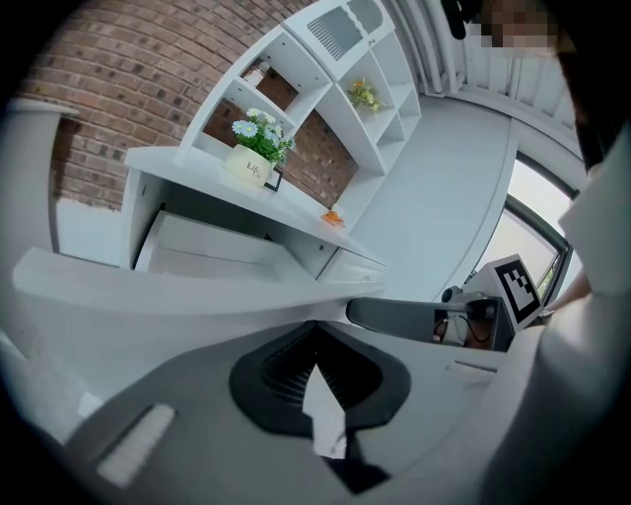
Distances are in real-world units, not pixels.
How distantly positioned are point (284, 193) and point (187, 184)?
2.462 ft

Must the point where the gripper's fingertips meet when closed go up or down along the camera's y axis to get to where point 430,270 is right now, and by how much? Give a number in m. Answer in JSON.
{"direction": "down", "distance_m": 0.111}

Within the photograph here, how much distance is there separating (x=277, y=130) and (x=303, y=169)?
60.0 cm

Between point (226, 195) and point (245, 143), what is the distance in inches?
11.14

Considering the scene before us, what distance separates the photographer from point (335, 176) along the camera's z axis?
1095 mm

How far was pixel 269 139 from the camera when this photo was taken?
0.314 meters

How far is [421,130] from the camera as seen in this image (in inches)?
41.98

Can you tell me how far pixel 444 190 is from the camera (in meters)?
0.940

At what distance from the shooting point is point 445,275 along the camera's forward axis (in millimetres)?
878

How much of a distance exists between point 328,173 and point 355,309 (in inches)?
43.19

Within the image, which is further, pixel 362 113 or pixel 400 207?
pixel 400 207

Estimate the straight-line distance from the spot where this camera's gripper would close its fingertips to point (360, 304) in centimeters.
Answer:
4.2

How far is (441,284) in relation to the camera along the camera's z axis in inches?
34.80

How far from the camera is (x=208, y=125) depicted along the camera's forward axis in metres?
0.456

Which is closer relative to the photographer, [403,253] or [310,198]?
[310,198]

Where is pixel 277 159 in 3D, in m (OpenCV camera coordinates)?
(-0.105, -0.255, 0.380)

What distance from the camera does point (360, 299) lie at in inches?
5.30

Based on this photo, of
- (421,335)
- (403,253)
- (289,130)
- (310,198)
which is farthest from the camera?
(403,253)

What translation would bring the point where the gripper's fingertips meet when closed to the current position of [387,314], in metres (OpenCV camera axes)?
(0.054, 0.002, 0.003)

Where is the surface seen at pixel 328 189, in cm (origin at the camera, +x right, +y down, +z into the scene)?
(11.3, -47.1, 113.7)

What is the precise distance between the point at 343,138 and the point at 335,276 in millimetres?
862

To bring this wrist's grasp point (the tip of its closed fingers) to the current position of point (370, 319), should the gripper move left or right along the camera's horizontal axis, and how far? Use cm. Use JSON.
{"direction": "right", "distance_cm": 4.2}

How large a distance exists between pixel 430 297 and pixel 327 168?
122.1cm

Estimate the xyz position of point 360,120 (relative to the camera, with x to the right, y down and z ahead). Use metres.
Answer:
(0.217, -0.610, 0.563)

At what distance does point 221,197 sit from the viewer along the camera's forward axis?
143mm

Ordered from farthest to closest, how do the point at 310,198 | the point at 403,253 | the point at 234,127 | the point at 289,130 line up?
the point at 403,253 > the point at 310,198 > the point at 289,130 > the point at 234,127

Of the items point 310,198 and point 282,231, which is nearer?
point 282,231
